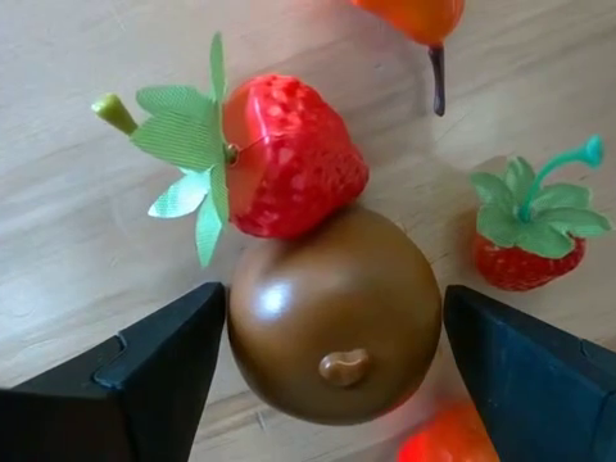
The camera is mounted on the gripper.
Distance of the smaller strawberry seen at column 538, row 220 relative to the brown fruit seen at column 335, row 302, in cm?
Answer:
About 4.7cm.
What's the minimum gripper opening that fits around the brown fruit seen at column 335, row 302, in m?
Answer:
About 0.046m.
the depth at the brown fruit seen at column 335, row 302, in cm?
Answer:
About 8.2cm.
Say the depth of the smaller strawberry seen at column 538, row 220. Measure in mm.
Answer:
About 88mm.
